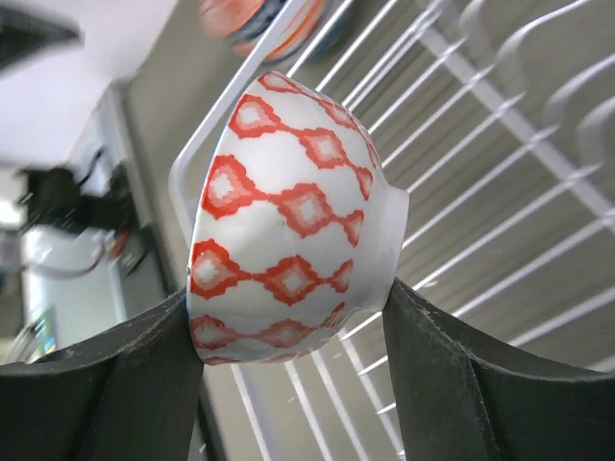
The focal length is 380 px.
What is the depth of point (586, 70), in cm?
22.4
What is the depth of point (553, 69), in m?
0.236
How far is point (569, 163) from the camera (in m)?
0.225
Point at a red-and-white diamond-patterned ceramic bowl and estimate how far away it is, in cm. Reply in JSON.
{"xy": [300, 228], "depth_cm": 10.4}
